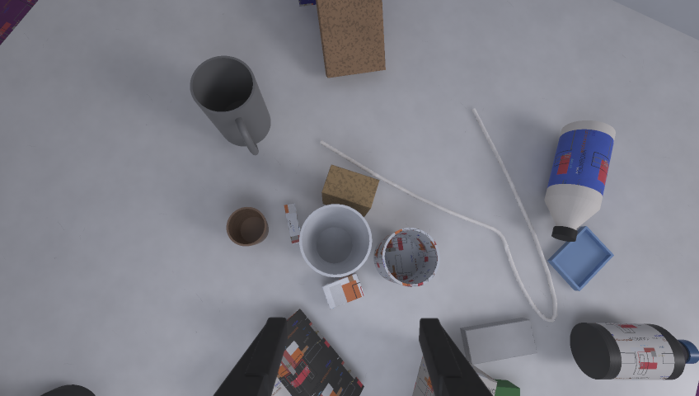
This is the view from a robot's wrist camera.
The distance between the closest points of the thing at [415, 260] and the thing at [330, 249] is 0.8 inches.
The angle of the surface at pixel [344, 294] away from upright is 90°.
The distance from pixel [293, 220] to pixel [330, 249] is 2.7 inches.
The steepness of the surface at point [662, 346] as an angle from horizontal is 23°.
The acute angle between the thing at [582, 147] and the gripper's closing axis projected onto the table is 70°.
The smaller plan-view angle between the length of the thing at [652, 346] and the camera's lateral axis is 2°.
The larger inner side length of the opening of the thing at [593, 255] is 2.9 inches.
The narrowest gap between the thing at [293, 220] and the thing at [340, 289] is 2.7 inches.
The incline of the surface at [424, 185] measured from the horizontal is 0°.
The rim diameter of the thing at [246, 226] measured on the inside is 1.8 inches.
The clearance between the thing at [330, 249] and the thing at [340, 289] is 0.6 inches.
